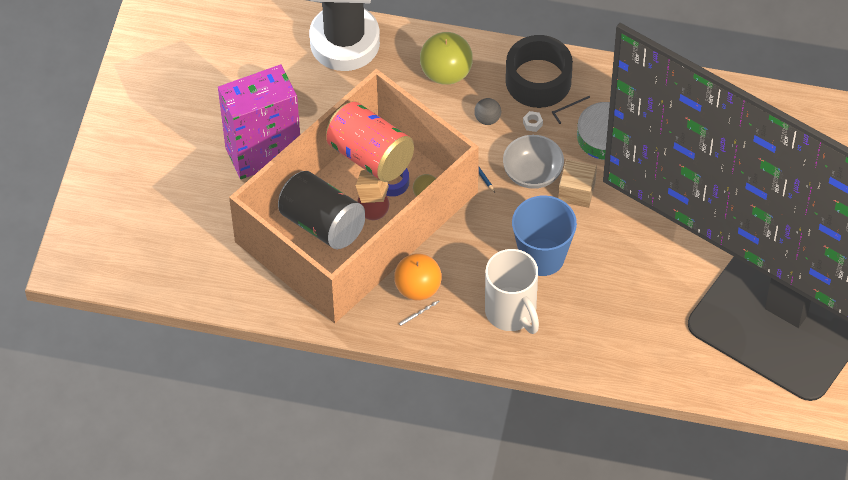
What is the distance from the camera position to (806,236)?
3629 millimetres

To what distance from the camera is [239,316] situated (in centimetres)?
386.8

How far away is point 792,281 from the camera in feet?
12.255

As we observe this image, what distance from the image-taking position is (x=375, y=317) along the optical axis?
386.6 cm

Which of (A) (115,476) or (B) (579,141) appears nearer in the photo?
(B) (579,141)

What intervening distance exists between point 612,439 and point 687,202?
0.961m

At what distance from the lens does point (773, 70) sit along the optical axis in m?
5.024

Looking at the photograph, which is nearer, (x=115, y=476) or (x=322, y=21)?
(x=322, y=21)

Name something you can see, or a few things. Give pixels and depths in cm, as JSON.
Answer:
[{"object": "nut", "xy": [532, 117], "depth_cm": 403.7}]

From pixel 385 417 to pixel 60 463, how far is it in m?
0.554

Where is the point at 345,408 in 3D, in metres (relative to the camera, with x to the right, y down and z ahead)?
(-0.134, 0.287, 4.662)

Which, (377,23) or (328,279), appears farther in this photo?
(377,23)

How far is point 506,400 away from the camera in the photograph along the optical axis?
4.667 meters

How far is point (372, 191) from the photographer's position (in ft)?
12.744

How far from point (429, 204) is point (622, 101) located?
1.167ft

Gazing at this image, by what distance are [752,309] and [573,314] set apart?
0.828 ft

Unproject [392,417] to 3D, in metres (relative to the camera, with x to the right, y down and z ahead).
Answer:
(-0.054, 0.302, 4.652)

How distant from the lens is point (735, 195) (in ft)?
12.010
